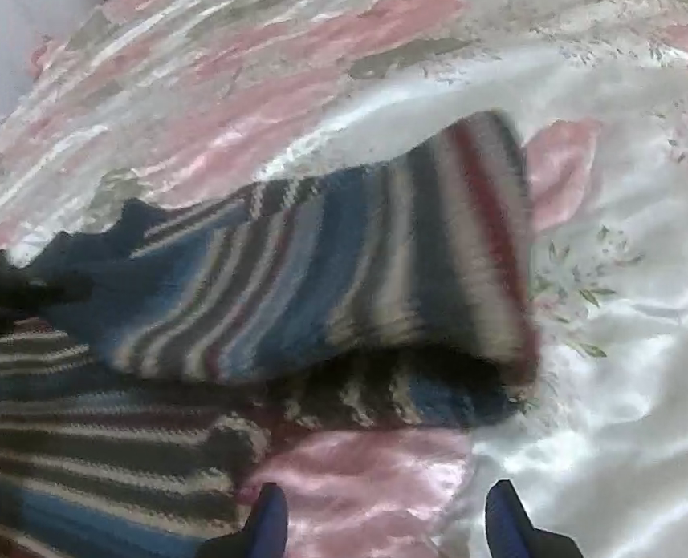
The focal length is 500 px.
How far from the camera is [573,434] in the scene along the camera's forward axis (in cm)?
14.4

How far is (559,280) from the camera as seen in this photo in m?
0.188

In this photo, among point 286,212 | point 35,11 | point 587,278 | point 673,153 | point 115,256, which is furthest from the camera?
point 35,11

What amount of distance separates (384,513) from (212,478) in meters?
0.076

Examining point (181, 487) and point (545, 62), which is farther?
point (545, 62)

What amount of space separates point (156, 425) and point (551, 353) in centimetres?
19.1

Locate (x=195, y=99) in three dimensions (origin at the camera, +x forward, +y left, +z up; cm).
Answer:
(56.0, 18.2, 22.6)

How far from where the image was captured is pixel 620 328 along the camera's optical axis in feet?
0.529

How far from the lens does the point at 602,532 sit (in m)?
0.118

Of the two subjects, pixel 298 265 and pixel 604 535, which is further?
pixel 298 265

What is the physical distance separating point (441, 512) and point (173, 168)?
16.22 inches

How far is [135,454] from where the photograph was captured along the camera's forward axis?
229mm

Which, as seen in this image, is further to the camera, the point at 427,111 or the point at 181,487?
the point at 427,111

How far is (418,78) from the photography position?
355mm

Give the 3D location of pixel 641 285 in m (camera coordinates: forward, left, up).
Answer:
(0.168, -0.116, 0.001)

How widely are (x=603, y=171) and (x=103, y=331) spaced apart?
0.926ft

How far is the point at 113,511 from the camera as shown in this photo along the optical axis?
210 mm

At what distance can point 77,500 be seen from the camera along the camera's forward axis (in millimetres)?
228

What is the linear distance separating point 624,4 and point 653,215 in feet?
0.920

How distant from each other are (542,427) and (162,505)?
0.166 m

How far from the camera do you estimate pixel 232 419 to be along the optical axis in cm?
20.0

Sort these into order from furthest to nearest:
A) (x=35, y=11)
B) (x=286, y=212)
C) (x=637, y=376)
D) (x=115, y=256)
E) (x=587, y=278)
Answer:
1. (x=35, y=11)
2. (x=115, y=256)
3. (x=286, y=212)
4. (x=587, y=278)
5. (x=637, y=376)

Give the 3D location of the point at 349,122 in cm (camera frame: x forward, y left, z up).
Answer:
(35.6, -0.3, 11.8)
